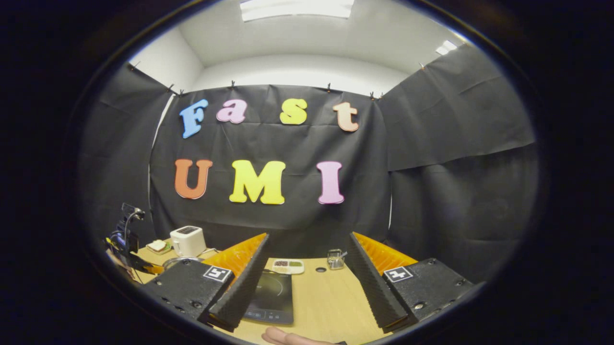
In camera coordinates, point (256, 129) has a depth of 1019 millimetres.
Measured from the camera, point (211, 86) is 1123 millimetres away.
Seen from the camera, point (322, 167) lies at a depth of 1012 millimetres.
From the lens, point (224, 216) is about 888 millimetres away.
